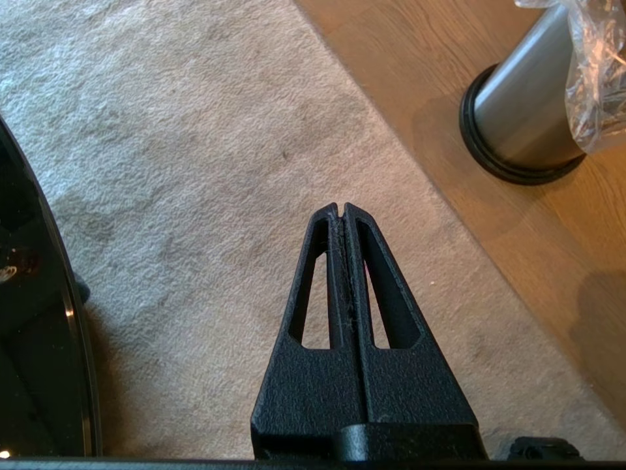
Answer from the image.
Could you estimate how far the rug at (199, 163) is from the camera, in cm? It's about 73.5 centimetres away.
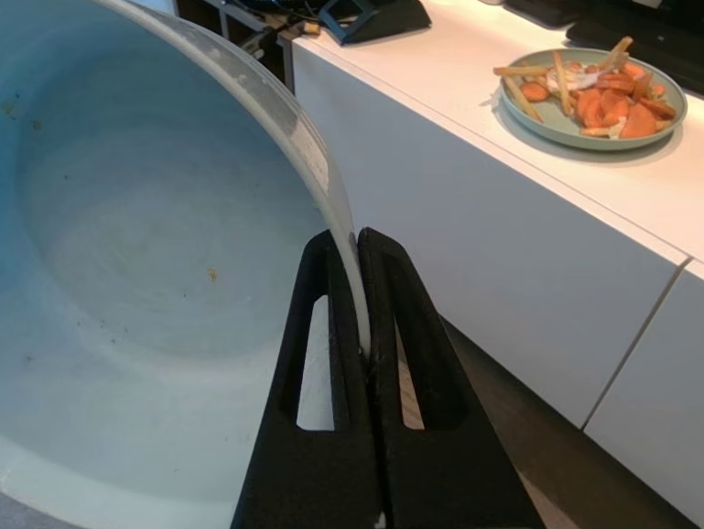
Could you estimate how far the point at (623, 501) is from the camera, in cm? It's about 81.9 centimetres away.
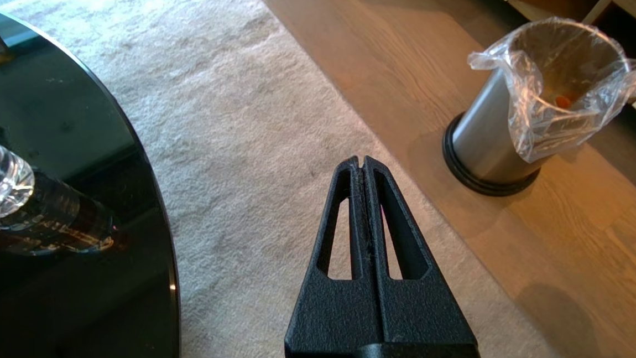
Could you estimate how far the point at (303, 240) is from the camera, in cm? It's about 76.9 centimetres away.
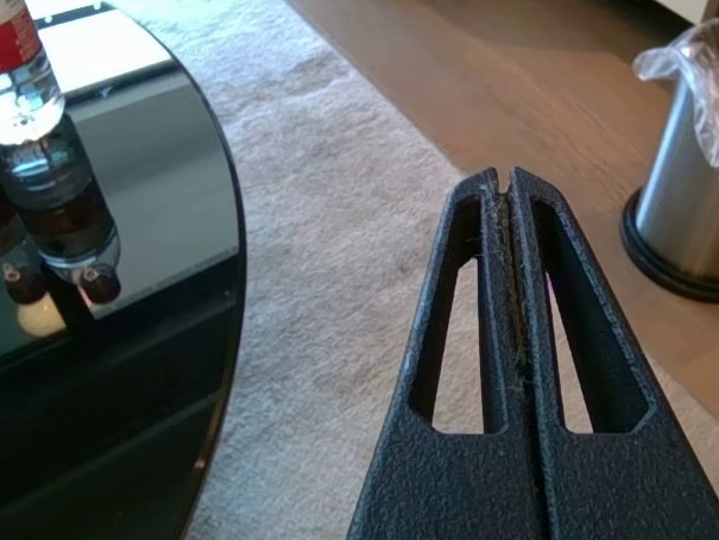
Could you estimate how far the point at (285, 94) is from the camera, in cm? It's about 132.3 centimetres away.
